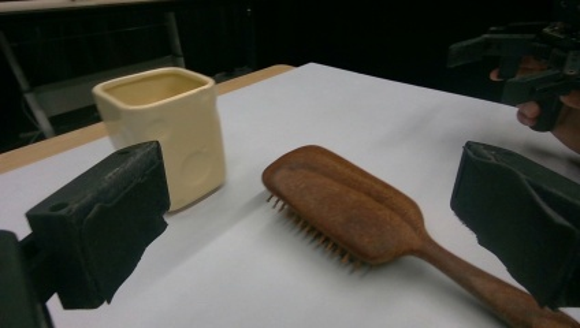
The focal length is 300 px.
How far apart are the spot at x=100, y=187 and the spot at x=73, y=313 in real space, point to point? ~0.199 meters
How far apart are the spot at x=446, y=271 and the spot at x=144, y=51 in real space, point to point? ~1.798 meters
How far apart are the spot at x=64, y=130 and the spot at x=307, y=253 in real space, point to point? ~1.586 meters
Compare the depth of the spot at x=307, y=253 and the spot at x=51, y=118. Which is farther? the spot at x=51, y=118
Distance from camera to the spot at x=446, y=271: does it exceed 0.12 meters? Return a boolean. true
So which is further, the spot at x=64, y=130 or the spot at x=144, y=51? the spot at x=144, y=51
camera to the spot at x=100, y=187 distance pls ~0.065 meters
